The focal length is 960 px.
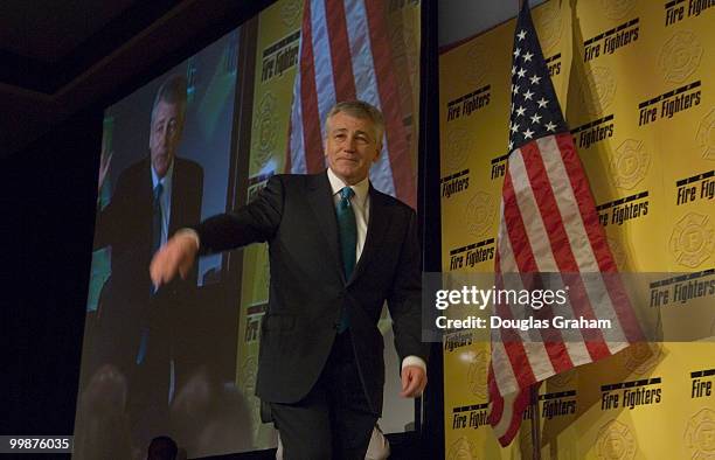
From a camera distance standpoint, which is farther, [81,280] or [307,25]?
[81,280]

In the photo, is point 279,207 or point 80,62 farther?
point 80,62

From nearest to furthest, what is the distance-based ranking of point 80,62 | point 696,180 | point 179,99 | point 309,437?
point 309,437, point 696,180, point 179,99, point 80,62

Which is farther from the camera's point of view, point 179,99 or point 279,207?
point 179,99

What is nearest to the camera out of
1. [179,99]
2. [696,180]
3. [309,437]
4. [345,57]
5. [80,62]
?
[309,437]

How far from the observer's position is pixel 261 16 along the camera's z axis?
17.4 ft

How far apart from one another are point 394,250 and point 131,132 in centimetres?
441

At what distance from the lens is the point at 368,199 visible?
7.65 feet

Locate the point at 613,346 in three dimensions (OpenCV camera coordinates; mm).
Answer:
(835, 379, 3127)

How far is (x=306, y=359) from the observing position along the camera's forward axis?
2086 mm

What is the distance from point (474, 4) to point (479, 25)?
0.37 ft

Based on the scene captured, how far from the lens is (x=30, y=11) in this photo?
21.2 feet

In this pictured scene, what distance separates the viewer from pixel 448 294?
3.97 meters

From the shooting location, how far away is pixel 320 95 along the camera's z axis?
14.7ft

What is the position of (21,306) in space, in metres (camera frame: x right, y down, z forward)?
(-2.63, 0.60, 7.51)

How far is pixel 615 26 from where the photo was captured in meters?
3.58

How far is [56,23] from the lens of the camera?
6.62 m

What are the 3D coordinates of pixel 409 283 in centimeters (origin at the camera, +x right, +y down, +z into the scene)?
(12, 13, 229)

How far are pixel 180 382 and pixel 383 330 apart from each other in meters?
1.62

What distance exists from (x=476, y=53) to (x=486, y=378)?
141 centimetres

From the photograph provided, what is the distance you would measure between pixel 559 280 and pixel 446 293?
0.76m

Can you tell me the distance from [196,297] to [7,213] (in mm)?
3375

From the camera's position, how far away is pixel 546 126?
11.3 feet
